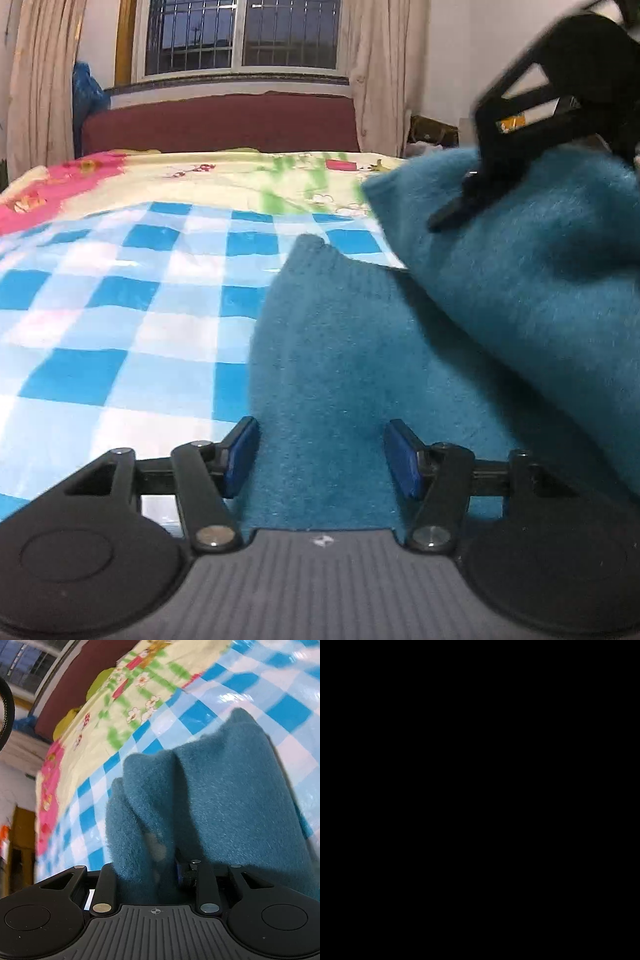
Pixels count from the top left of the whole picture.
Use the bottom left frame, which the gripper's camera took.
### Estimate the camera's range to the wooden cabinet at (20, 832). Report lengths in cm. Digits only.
105.3

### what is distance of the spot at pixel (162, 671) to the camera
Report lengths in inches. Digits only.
14.3

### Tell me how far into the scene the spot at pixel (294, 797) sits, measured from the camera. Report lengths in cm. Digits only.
15.7

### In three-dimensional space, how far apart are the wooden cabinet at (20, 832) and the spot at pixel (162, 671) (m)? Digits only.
1.351

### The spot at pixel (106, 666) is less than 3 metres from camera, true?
yep

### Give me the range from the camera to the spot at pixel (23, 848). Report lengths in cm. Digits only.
100.7

